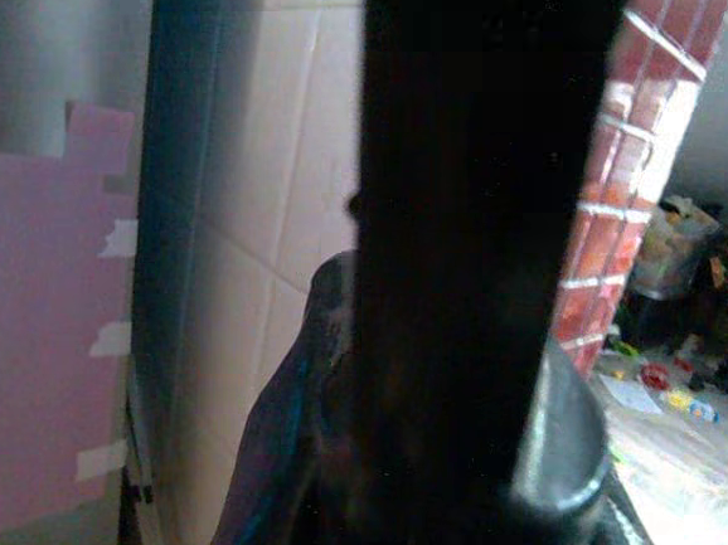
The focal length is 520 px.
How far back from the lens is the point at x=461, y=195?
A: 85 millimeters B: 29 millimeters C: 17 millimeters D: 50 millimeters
D
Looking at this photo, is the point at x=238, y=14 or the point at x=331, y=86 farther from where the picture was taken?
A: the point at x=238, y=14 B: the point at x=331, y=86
A
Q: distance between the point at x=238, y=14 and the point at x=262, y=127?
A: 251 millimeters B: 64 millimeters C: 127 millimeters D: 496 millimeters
C
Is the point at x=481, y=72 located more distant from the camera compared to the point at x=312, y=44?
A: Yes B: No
B
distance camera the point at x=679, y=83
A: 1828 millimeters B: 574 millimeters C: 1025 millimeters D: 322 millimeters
D
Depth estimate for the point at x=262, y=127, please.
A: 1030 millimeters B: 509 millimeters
B
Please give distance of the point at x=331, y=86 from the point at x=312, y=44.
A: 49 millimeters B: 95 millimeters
A
